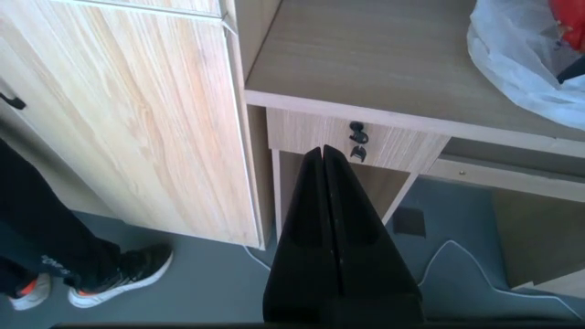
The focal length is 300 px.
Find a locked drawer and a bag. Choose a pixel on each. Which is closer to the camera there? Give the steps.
Locked drawer: pixel (400, 149), depth ≈ 46.4 cm
Bag: pixel (521, 56), depth ≈ 41.4 cm
Comparison: 41.4 < 46.4
Closer: bag
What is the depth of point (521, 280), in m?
0.89
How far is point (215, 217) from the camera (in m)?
0.75
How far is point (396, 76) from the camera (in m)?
0.44
